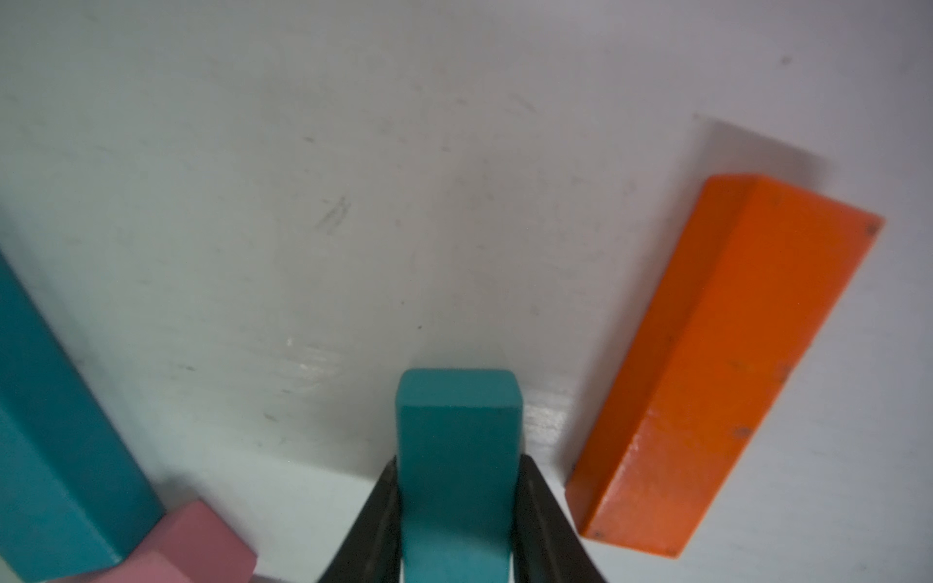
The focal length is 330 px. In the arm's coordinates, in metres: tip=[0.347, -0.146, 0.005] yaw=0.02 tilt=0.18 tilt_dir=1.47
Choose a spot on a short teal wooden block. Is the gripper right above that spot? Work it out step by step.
Short teal wooden block: at (457, 403)
Where the gripper would land: (462, 472)
Gap right in the image ≈ -0.001 m
Gap up in the image ≈ 0.032 m
Image right, in the arm's axes = (cos(yaw), sin(yaw)) = (cos(0.02), sin(0.02)) = (1.000, 0.020)
Image up, in the arm's axes = (-sin(yaw), cos(yaw)) = (-0.020, 1.000)
Move = gap right * image right + gap up * image up = -0.001 * (1.000, 0.020) + 0.032 * (-0.020, 1.000) = (-0.002, 0.032) m
Target = tip + move = (0.347, -0.146) + (-0.002, 0.032) = (0.345, -0.114) m
Length of the move = sqrt((-0.002)^2 + 0.032^2) = 0.032 m
Lined up (within 0.02 m)? 0.032 >= 0.02, so no
